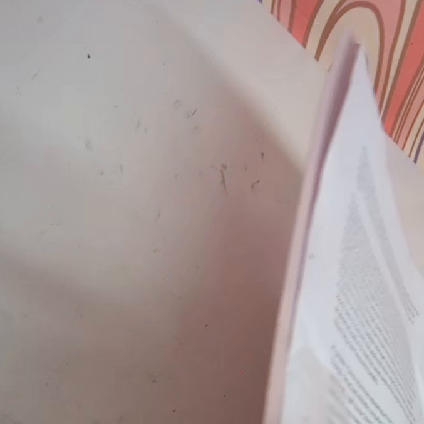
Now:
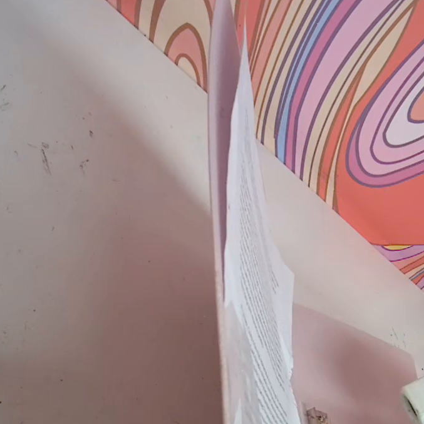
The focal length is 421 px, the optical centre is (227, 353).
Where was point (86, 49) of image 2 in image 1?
[262, 72]
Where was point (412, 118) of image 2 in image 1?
out of view
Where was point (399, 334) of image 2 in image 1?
out of view
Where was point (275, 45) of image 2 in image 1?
out of view
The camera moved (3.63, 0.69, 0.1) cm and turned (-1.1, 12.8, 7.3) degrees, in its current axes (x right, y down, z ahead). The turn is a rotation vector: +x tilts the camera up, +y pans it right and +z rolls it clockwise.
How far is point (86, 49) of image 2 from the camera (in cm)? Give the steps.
Same point in image 1: (262, 72)
Lens distortion: small, but non-square pixels can throw off triangulation
Depth ≈ 32.4 cm
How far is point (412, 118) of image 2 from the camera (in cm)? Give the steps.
Same point in image 1: out of view, so can't triangulate
Depth ≈ 54.3 cm
